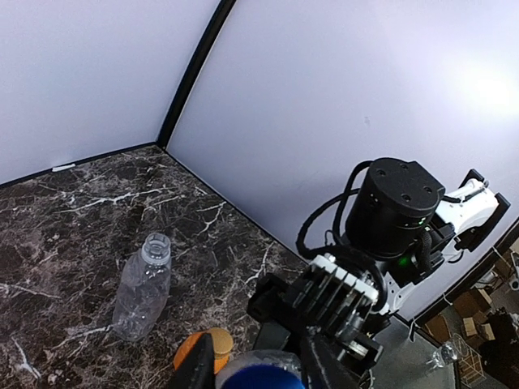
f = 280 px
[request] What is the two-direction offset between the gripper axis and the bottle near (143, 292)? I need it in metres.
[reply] Move the gripper 0.128 m left and 0.130 m down.
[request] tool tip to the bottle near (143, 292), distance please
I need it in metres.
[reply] 0.240 m, roughly.
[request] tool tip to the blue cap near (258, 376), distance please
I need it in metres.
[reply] 0.017 m, roughly.
